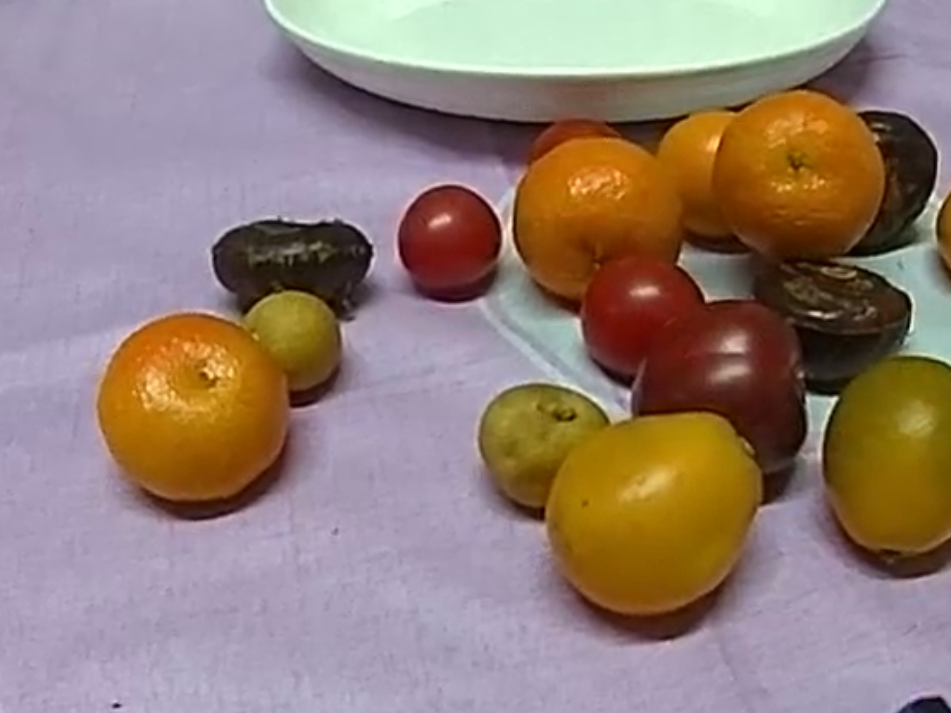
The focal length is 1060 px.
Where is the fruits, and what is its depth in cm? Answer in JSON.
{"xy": [615, 312], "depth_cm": 24.3}
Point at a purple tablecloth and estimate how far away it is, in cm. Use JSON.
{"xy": [271, 691], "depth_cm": 19.6}
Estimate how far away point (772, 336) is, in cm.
21.2
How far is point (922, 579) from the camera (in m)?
0.200
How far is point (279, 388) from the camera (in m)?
0.236
